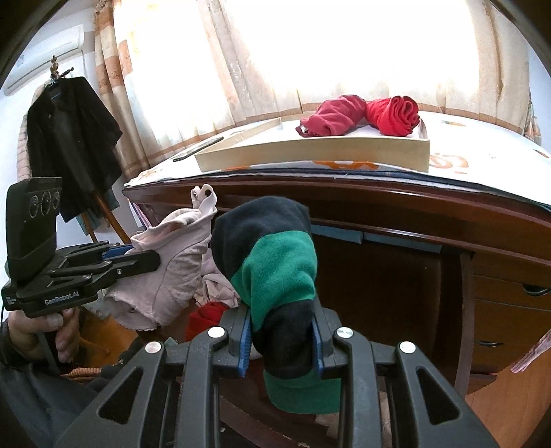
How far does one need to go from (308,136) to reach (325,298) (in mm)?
240

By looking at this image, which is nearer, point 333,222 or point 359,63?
point 333,222

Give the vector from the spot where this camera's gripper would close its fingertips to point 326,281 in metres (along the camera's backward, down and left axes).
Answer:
(-0.164, 0.026, -0.069)

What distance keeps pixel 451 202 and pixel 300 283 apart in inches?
5.35

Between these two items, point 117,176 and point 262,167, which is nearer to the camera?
point 262,167

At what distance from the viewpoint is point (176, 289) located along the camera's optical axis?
18.9 cm

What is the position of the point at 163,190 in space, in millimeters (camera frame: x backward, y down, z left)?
(-357, -90, 216)

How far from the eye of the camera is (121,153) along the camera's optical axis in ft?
4.089

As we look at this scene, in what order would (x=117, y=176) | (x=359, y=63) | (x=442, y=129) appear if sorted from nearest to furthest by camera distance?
1. (x=442, y=129)
2. (x=359, y=63)
3. (x=117, y=176)

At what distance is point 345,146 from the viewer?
16.2 cm

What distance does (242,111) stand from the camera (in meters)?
0.803

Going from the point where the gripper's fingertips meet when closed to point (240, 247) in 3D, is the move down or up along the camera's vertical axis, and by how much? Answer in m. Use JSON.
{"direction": "up", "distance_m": 0.031}

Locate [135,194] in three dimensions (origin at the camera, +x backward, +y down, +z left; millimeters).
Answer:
(-473, -115, 379)

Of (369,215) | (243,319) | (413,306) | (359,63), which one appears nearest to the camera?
(243,319)

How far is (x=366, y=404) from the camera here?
0.148 feet

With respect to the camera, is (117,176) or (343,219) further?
(117,176)

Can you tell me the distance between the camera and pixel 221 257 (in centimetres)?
12.1

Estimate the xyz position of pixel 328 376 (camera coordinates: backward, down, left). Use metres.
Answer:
(-0.069, 0.055, -0.020)

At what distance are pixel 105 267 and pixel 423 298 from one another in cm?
35.2

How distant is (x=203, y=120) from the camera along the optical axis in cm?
88.0

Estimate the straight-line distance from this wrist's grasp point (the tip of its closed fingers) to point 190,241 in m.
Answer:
0.108

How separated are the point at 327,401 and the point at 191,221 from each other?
180 mm

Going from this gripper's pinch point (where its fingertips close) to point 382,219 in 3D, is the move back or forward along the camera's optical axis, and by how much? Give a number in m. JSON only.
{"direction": "forward", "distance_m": 0.040}

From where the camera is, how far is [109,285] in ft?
0.468

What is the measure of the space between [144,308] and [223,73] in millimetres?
930

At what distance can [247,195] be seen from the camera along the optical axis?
0.238 m

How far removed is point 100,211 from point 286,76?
135.1cm
